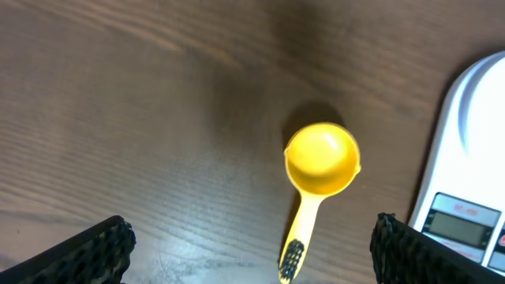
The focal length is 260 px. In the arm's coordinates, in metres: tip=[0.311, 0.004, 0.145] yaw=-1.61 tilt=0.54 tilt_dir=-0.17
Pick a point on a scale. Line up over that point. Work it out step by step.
Scale: pixel (458, 215)
Going straight down, the gripper lands at: (241, 189)
Gap right in the picture ≈ 0.204 m
Gap up in the picture ≈ -0.023 m
Picture right, in the arm's axes = (cos(yaw), sin(yaw)) = (cos(-1.61), sin(-1.61)) = (-0.039, -0.999)
Picture up, in the arm's axes = (-sin(yaw), cos(yaw)) = (0.999, -0.039)
Move = gap right * picture right + gap up * picture up = 0.204 * (-0.039, -0.999) + (-0.023) * (0.999, -0.039) = (-0.031, -0.203) m
Goal = tip + move = (0.311, 0.004) + (-0.031, -0.203) = (0.280, -0.199) m
Distance to move = sqrt((-0.031)^2 + (-0.203)^2) = 0.205 m
Lined up to begin with (within 0.02 m)? 0.205 >= 0.02, so no
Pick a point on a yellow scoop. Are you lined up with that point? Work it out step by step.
Yellow scoop: pixel (321, 153)
Going straight down, the gripper lands at: (241, 189)
Gap right in the picture ≈ 0.078 m
Gap up in the picture ≈ 0.035 m
Picture right, in the arm's axes = (cos(yaw), sin(yaw)) = (cos(-1.61), sin(-1.61)) = (-0.039, -0.999)
Picture up, in the arm's axes = (-sin(yaw), cos(yaw)) = (0.999, -0.039)
Move = gap right * picture right + gap up * picture up = 0.078 * (-0.039, -0.999) + 0.035 * (0.999, -0.039) = (0.032, -0.079) m
Goal = tip + move = (0.311, 0.004) + (0.032, -0.079) = (0.343, -0.075) m
Distance to move = sqrt(0.032^2 + (-0.079)^2) = 0.085 m
Lined up (within 0.02 m)? 0.085 >= 0.02, so no
